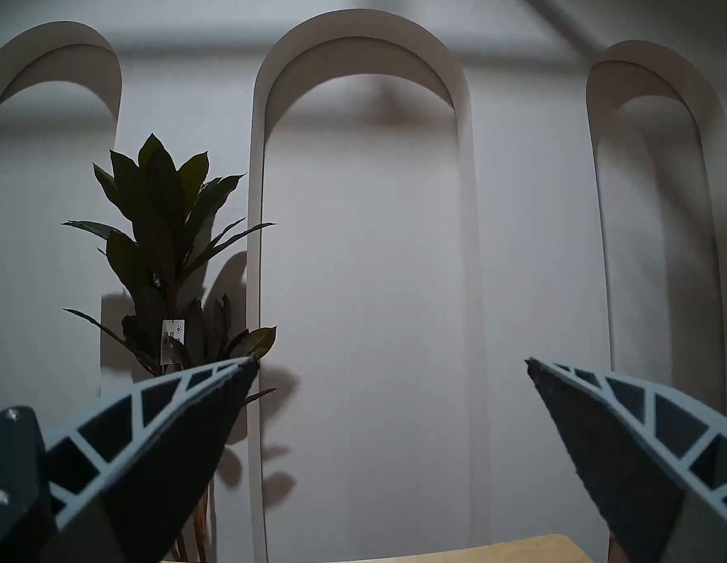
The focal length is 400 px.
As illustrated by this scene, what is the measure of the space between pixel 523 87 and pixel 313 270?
108.7 centimetres

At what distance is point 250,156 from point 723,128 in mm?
2092

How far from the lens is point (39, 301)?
147.2cm

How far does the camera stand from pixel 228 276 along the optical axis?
132.7cm

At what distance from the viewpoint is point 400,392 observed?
5.001 feet

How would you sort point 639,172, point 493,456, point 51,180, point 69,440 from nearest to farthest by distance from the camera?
point 69,440 → point 493,456 → point 51,180 → point 639,172

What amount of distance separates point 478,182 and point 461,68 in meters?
0.460

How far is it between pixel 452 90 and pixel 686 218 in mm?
1261

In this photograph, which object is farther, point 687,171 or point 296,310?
point 687,171

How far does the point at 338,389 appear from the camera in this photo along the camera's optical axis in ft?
4.988

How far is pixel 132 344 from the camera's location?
3.859 ft

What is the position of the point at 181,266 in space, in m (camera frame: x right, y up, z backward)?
(-0.537, 0.040, -1.180)

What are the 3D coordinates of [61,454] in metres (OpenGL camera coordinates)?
(-0.055, -0.032, -0.067)

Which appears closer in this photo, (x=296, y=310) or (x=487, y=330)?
(x=487, y=330)

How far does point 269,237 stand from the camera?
1539 mm

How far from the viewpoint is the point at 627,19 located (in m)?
1.470

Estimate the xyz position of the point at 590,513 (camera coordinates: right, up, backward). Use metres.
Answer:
(0.829, -0.880, -1.344)

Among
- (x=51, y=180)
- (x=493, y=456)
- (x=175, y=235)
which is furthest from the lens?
(x=51, y=180)

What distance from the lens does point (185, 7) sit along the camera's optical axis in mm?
1374

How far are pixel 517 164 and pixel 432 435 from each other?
3.533ft

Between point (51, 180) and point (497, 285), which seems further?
point (51, 180)

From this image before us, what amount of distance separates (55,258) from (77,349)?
1.195 feet

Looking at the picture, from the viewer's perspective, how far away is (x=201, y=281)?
132.1 cm
